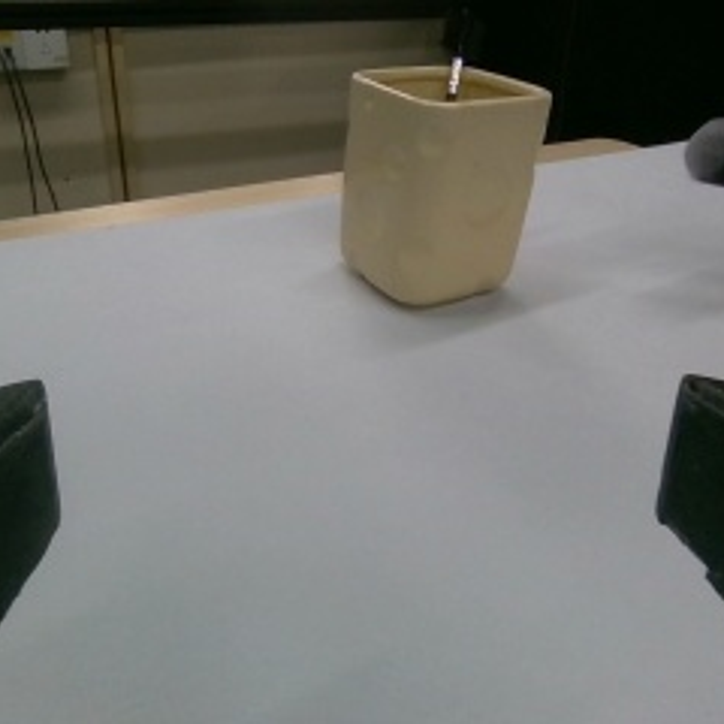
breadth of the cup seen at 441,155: 9.5 cm.
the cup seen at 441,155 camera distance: 30.2 cm.
